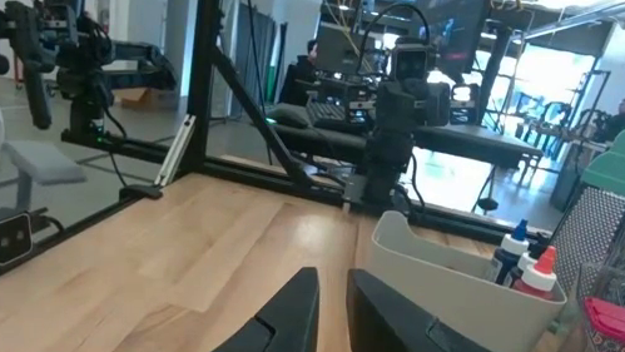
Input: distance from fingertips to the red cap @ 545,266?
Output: Around 0.357 m, I'd say.
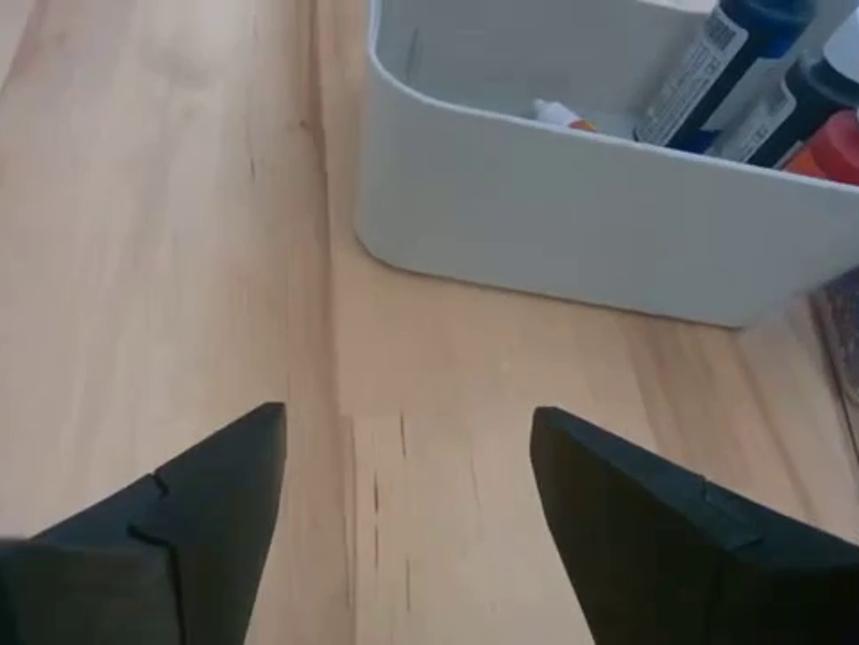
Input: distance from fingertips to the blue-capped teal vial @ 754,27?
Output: Around 0.226 m, I'd say.
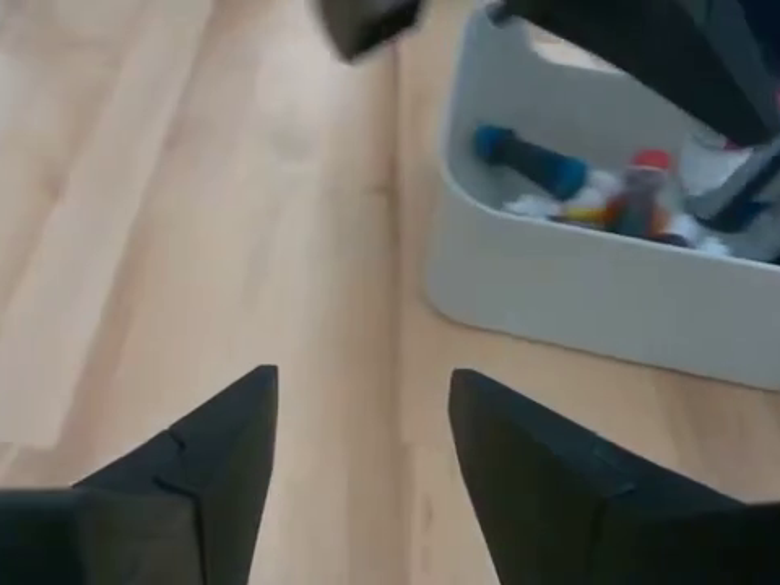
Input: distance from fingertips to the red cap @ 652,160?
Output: Around 0.224 m, I'd say.
